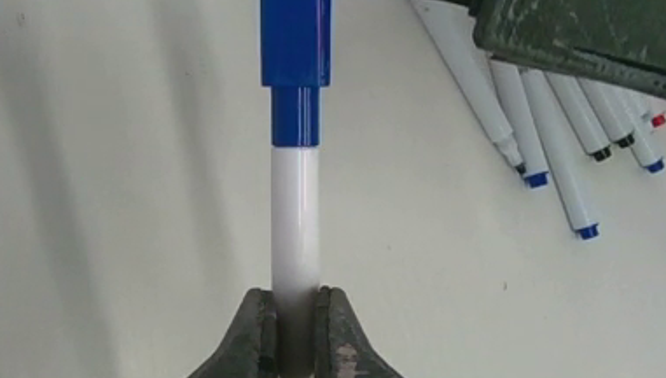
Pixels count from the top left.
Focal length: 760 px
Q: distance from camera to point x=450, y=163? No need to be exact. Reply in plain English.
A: The distance between the camera and point x=450, y=163 comes out to 28 centimeters.
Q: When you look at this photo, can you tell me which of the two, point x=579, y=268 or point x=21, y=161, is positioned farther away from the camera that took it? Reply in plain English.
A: Between point x=21, y=161 and point x=579, y=268, the one that lies farther from the camera is point x=579, y=268.
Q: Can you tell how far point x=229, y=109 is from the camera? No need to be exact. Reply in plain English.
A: The estimated depth of point x=229, y=109 from the camera is 23 centimeters.
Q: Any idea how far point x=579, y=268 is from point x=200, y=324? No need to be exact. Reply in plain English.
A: The 3D distance between point x=579, y=268 and point x=200, y=324 comes to 16 centimeters.
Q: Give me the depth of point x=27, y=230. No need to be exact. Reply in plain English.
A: Relative to the camera, point x=27, y=230 sits at a depth of 19 centimeters.
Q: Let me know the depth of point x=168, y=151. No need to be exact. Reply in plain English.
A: The z-distance from the camera to point x=168, y=151 is 22 centimeters.
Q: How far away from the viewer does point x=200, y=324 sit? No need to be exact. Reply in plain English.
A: Relative to the camera, point x=200, y=324 sits at a depth of 21 centimeters.
